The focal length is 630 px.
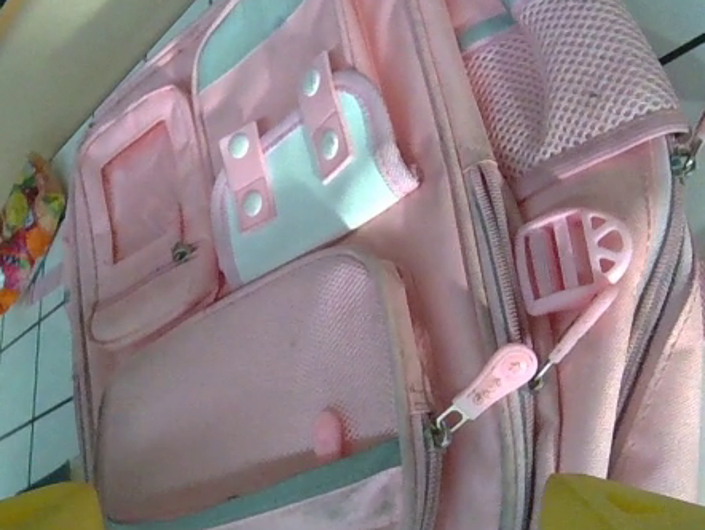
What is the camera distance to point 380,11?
296 mm

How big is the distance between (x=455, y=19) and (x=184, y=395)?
0.718 ft

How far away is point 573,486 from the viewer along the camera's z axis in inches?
3.35

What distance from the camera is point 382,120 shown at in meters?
0.266

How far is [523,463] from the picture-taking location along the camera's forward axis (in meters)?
0.205

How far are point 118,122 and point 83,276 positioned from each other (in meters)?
0.108

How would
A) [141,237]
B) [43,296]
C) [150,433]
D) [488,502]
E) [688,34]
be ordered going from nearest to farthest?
[488,502]
[688,34]
[150,433]
[141,237]
[43,296]

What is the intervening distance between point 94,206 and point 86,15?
26.0 cm

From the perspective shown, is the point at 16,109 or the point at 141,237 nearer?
the point at 141,237

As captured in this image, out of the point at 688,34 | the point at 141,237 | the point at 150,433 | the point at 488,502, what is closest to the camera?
the point at 488,502

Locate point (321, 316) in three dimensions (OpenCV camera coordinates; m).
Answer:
(-0.013, 0.021, 0.258)

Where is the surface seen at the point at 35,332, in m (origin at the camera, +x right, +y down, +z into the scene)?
(-0.318, 0.068, 0.606)

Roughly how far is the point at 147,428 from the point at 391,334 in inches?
6.47

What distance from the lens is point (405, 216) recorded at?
26.0cm

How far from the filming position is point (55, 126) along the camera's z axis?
0.696 meters

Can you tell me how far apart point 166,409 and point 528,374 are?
0.626ft

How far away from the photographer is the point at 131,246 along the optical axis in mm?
385

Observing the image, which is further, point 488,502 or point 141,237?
point 141,237

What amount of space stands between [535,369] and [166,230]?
0.236 metres

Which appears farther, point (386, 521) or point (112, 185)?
point (112, 185)

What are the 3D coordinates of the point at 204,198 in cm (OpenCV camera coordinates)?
(-8.3, -3.7, 35.1)

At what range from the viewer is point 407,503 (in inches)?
8.30

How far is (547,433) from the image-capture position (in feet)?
0.683
